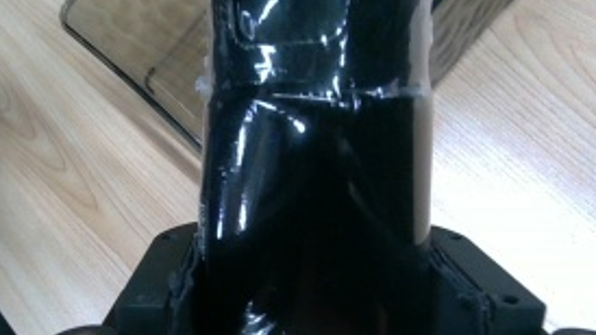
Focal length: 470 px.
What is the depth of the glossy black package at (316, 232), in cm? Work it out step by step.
Real span: about 3.9 cm
Edge pixels: (200, 231), (426, 234)
Apparent span = sqrt((426 - 200)^2 + (234 - 231)^2) = 226 px
Distance = focal length * real span / apparent span = 470 * 3.9 / 226 = 8.1 cm
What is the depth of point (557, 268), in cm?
21.7
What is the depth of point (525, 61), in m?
0.24
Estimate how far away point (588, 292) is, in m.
0.21
